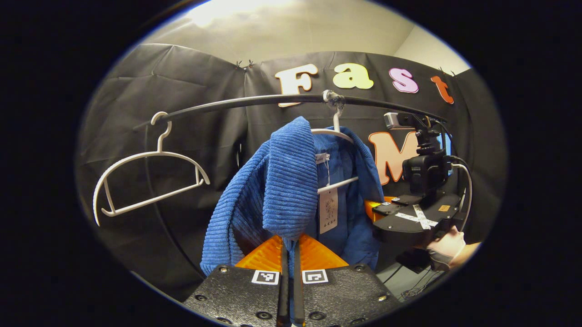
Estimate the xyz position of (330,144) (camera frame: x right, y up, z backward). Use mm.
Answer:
(65, 41, -228)

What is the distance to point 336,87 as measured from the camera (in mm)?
656

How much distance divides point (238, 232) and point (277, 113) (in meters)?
0.790

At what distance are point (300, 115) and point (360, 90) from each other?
14.80 inches

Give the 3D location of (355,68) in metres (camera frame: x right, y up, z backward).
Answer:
(0.377, 0.645, -0.601)

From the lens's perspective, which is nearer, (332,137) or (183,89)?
(332,137)

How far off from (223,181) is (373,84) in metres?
1.020

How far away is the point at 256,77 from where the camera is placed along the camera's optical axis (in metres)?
0.808

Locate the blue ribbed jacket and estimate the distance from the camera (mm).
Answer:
(281, 181), 110 mm

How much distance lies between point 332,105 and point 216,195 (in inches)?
26.54

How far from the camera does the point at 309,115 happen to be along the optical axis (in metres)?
0.722

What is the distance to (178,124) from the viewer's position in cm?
46.6

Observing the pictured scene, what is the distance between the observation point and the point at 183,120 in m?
0.483

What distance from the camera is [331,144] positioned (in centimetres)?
22.8

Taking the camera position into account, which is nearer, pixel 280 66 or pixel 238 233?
pixel 238 233

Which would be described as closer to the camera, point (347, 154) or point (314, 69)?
point (347, 154)

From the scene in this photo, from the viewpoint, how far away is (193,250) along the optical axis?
0.435 metres

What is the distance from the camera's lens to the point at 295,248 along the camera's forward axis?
0.098m

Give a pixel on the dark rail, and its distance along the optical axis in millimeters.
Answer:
[255,101], 202 millimeters
